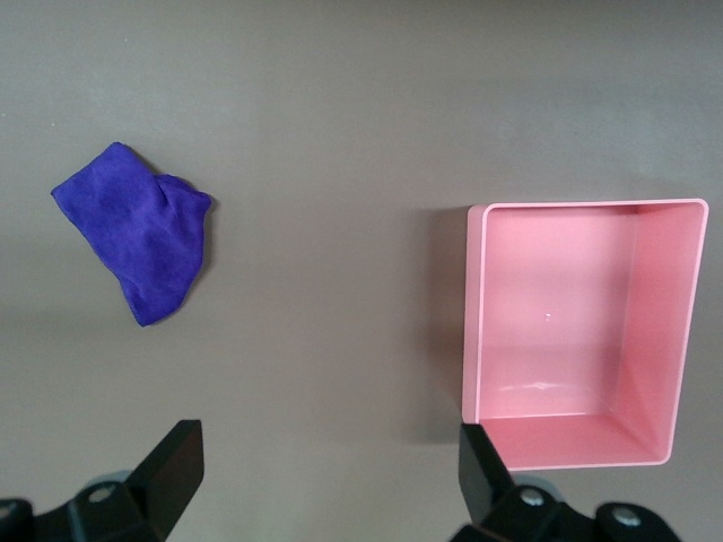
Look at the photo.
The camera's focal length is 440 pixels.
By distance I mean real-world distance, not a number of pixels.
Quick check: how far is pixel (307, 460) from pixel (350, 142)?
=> 44.6 centimeters
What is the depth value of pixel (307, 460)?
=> 63.1 centimeters
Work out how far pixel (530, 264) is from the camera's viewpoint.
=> 57.0 centimeters
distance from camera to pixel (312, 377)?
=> 60.2 centimeters
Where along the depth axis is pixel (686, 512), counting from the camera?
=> 66.6 centimeters
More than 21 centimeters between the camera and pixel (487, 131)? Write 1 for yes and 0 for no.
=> 1
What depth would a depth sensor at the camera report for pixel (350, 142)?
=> 53.3 centimeters
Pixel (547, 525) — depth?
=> 9.5 centimeters
